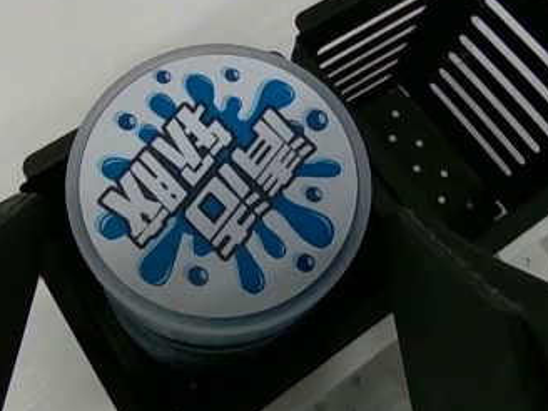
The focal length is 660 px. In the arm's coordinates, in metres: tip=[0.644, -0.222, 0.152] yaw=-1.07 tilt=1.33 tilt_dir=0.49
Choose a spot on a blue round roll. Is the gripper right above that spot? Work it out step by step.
Blue round roll: pixel (218, 196)
Where the gripper would land: (210, 216)
Offset right in the image ≈ 0.002 m
Offset up in the image ≈ -0.001 m
Image right, in the arm's axes = (cos(yaw), sin(yaw)) = (cos(-1.07), sin(-1.07)) = (0.480, -0.877)
Image up, in the arm's axes = (-sin(yaw), cos(yaw)) = (0.877, 0.480)
Move = offset right × image right + offset up × image up = 0.002 × (0.480, -0.877) + (-0.001) × (0.877, 0.480) = (0.000, -0.002) m
Goal = tip + move = (0.644, -0.222) + (0.000, -0.002) = (0.644, -0.224) m
Distance to move = √(0.000² + (-0.002)²) = 0.002 m
Lined up (within 0.02 m)? 0.002 < 0.02, so yes
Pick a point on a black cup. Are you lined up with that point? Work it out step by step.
Black cup: pixel (121, 396)
Where the gripper would land: (210, 216)
Offset right in the image ≈ -0.019 m
Offset up in the image ≈ -0.037 m
Image right, in the arm's axes = (cos(yaw), sin(yaw)) = (cos(-1.07), sin(-1.07)) = (0.480, -0.877)
Image up, in the arm's axes = (-sin(yaw), cos(yaw)) = (0.877, 0.480)
Move = offset right × image right + offset up × image up = -0.019 × (0.480, -0.877) + (-0.037) × (0.877, 0.480) = (-0.042, -0.001) m
Goal = tip + move = (0.644, -0.222) + (-0.042, -0.001) = (0.602, -0.223) m
Distance to move = √((-0.042)² + (-0.001)²) = 0.042 m
Lined up (within 0.02 m)? 0.042 ≥ 0.02, so no
